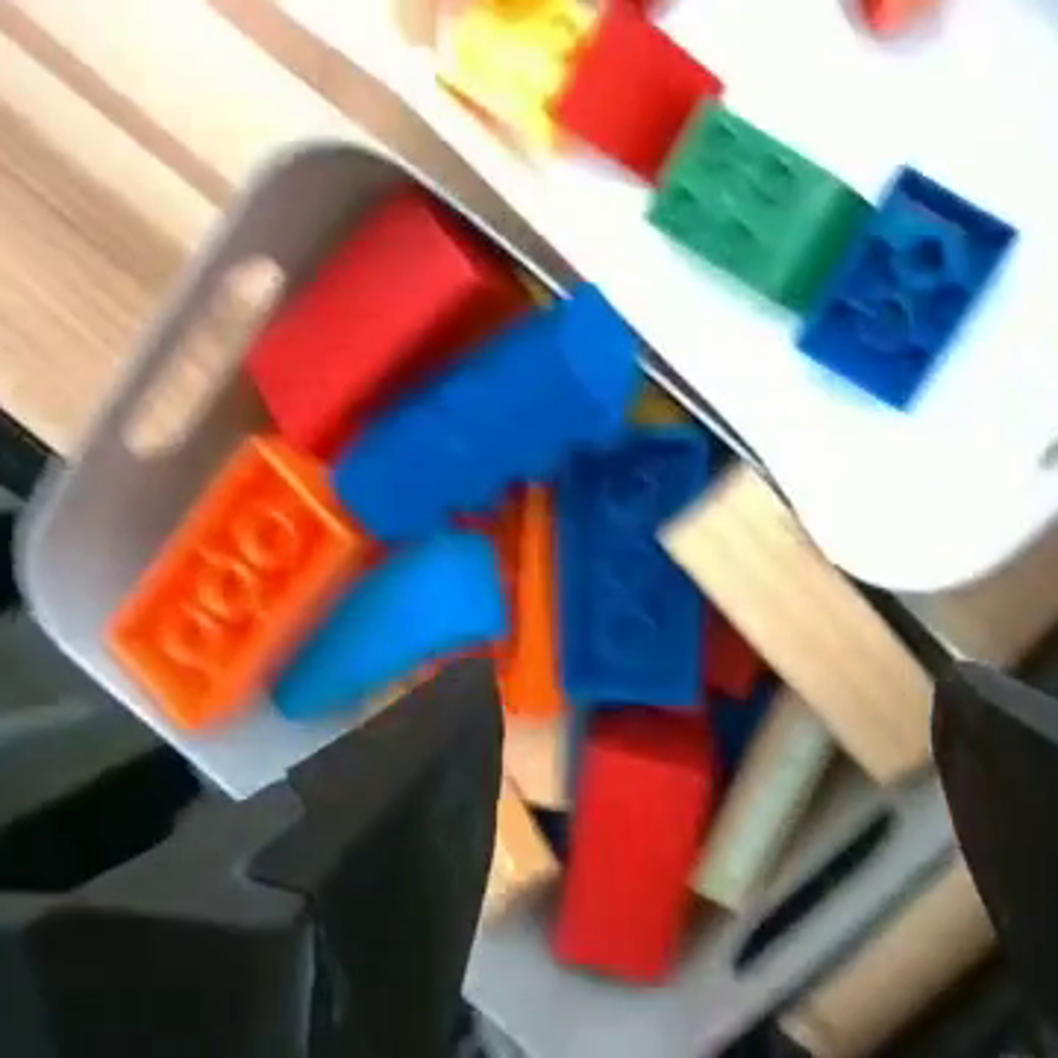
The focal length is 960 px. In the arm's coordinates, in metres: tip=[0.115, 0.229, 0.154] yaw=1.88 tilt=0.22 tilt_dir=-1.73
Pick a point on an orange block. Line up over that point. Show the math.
Orange block: pixel (260, 559)
Going straight down, the gripper lands at: (783, 507)
Error right in the image: about -0.116 m
Error up in the image: about -0.015 m
Image right, in the arm's axes = (cos(yaw), sin(yaw)) = (cos(1.88), sin(1.88)) = (-0.304, 0.953)
Image up, in the arm's axes = (-sin(yaw), cos(yaw)) = (-0.953, -0.304)
Move = error right * image right + error up * image up = -0.116 * (-0.304, 0.953) + (-0.015) * (-0.953, -0.304) = (0.050, -0.106) m
Goal = tip + move = (0.115, 0.229) + (0.050, -0.106) = (0.165, 0.123) m
Length of the move = sqrt(0.050^2 + (-0.106)^2) = 0.117 m
Lined up already (within 0.02 m)? 0.117 >= 0.02, so no
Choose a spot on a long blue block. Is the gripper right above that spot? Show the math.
Long blue block: pixel (424, 606)
Going straight down, the gripper lands at: (783, 507)
Error right in the image: about -0.079 m
Error up in the image: about -0.025 m
Image right, in the arm's axes = (cos(yaw), sin(yaw)) = (cos(1.88), sin(1.88)) = (-0.304, 0.953)
Image up, in the arm's axes = (-sin(yaw), cos(yaw)) = (-0.953, -0.304)
Move = error right * image right + error up * image up = -0.079 * (-0.304, 0.953) + (-0.025) * (-0.953, -0.304) = (0.048, -0.068) m
Goal = tip + move = (0.115, 0.229) + (0.048, -0.068) = (0.163, 0.161) m
Length of the move = sqrt(0.048^2 + (-0.068)^2) = 0.083 m
Lined up (within 0.02 m)? 0.083 >= 0.02, so no
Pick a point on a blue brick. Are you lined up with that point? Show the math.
Blue brick: pixel (912, 274)
Going straight down, the gripper lands at: (783, 507)
Error right in the image: about 0.027 m
Error up in the image: about 0.047 m
Image right, in the arm's axes = (cos(yaw), sin(yaw)) = (cos(1.88), sin(1.88)) = (-0.304, 0.953)
Image up, in the arm's axes = (-sin(yaw), cos(yaw)) = (-0.953, -0.304)
Move = error right * image right + error up * image up = 0.027 * (-0.304, 0.953) + 0.047 * (-0.953, -0.304) = (-0.053, 0.011) m
Goal = tip + move = (0.115, 0.229) + (-0.053, 0.011) = (0.062, 0.240) m
Length of the move = sqrt((-0.053)^2 + 0.011^2) = 0.054 m
Lined up (within 0.02 m)? 0.054 >= 0.02, so no
